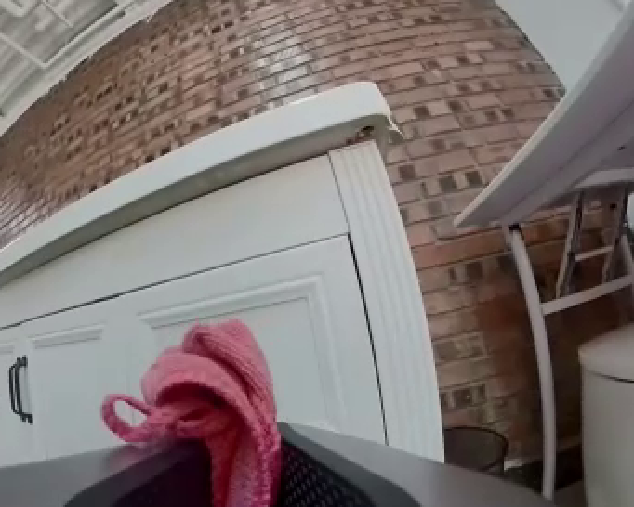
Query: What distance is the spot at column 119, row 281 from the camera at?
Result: 0.305 m.
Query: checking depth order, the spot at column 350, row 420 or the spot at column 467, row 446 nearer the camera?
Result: The spot at column 350, row 420.
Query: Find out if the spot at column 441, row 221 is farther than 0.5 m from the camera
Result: Yes.
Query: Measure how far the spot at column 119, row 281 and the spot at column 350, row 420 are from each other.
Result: 0.322 m.
